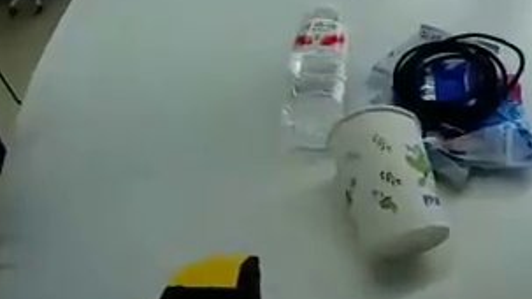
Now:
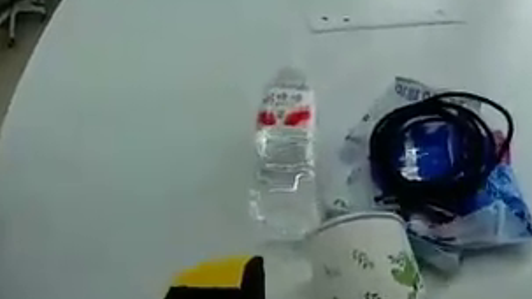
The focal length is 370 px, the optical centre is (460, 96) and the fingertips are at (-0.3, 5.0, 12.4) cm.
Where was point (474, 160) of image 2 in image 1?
[488, 91]
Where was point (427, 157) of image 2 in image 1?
[444, 88]
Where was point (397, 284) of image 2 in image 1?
[410, 167]
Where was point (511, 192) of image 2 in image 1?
[521, 124]
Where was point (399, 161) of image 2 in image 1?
[419, 89]
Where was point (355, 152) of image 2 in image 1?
[380, 80]
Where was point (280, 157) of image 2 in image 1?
[314, 69]
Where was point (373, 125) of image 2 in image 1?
[397, 59]
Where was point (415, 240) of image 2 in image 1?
[429, 149]
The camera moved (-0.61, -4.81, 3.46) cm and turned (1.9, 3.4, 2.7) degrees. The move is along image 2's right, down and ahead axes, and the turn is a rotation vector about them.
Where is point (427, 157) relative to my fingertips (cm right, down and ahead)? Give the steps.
Match in image 1: (444, 88)
Lens distortion: small
Corrected for the turn = (444, 88) rotated by (-1.9, -3.4, -2.7) degrees = (422, 102)
Shift in y = 102 - 157 = -55 px
Pixels from centre = 102 - 96 = 6 px
Depth = (focal length * move down - pixels from centre * move ahead) / shift = (370 * (-4.81) - 6 * 3.46) / (-55) = (-1779.7 - 20.76) / (-55) = -1800.46 / (-55) = 32.7 cm
Right of the camera = (x - centre x) * depth / focal length = (427 - 460) * 32.7 / 370 = -2.9 cm
Down from the camera = (y - centre y) * depth / focal length = (157 - 96) * 32.7 / 370 = 5.4 cm
From the fingertips = (right, down, depth) - fingertips = (-2.9, 5.4, 32.7) - (-0.3, 5.0, 12.4) = (-2.6, 0.4, 20.3) cm
If I closed now, would that point be between the fingertips? no
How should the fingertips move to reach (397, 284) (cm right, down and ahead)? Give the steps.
Match in image 1: (410, 167)
Lens distortion: too large to triangulate
Depth ≈ 17.5 cm
Right of the camera ≈ -3.3 cm
Down from the camera ≈ 9.8 cm
From the fingertips = (right, down, depth) - fingertips = (-3.3, 9.8, 17.5) - (-0.3, 5.0, 12.4) = (-3.0, 4.8, 5.1) cm
If I closed now, would that point be between the fingertips? no
